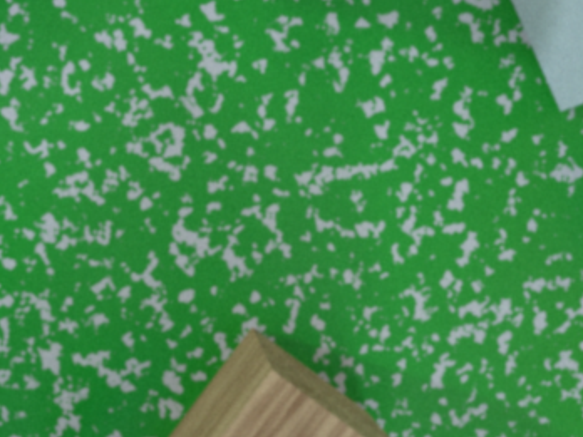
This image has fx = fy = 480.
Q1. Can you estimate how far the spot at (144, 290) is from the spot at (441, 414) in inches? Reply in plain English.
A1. As the crow flies, the spot at (441, 414) to the spot at (144, 290) is 3.9 inches.

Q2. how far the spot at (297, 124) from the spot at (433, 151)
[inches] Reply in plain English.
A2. The real-world distance between the spot at (297, 124) and the spot at (433, 151) is approximately 1.6 inches.

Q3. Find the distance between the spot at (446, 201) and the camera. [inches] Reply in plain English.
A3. Seen from the camera, the spot at (446, 201) lies at a depth of 6.0 inches.

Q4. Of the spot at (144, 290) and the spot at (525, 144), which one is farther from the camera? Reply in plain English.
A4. Of the spot at (525, 144) and the spot at (144, 290), the camera is farther from the spot at (525, 144).

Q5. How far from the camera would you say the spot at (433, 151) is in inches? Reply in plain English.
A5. The spot at (433, 151) lies at roughly 6.0 inches from the camera.

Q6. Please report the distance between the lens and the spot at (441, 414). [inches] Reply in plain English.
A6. Along the camera's viewing axis, the spot at (441, 414) is 5.9 inches out.

